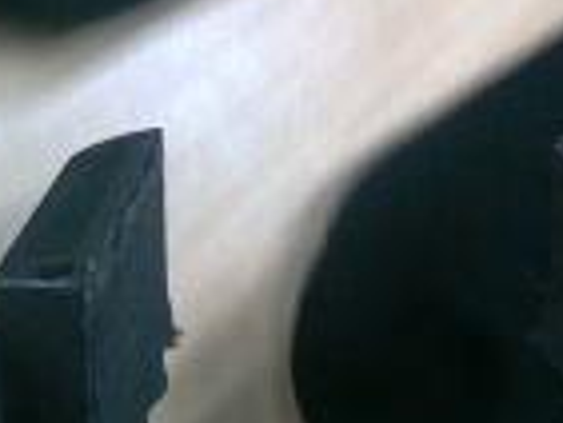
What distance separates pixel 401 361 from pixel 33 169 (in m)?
0.06

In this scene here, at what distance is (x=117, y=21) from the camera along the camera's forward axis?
143 mm

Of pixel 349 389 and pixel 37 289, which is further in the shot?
pixel 349 389

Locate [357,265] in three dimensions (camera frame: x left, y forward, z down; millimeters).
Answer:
(-12, 136, 8)

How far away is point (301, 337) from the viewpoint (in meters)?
0.13

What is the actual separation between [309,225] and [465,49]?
0.05 metres

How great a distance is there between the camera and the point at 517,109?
15.4 centimetres

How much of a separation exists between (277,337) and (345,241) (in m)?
0.02

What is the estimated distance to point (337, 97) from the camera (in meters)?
0.15

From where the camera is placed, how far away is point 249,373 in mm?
126

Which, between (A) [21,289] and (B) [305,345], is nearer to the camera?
(A) [21,289]

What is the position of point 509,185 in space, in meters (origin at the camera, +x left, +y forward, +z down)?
(-0.039, 0.148, -0.004)

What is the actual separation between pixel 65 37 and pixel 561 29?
93 millimetres

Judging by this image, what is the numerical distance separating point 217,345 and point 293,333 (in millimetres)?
12

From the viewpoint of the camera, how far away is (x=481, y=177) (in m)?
0.15

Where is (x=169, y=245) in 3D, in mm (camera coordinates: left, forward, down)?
(17, 131, 5)

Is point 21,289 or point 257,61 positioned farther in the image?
point 257,61

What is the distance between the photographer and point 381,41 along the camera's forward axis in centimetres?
15.5

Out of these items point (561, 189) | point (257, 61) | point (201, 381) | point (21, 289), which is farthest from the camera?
point (257, 61)

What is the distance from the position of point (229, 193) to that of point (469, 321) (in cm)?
4.3

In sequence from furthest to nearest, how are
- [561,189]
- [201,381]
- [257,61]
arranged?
[257,61]
[201,381]
[561,189]

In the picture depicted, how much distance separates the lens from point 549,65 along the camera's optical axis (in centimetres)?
16.0

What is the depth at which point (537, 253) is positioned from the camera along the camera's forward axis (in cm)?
14.4
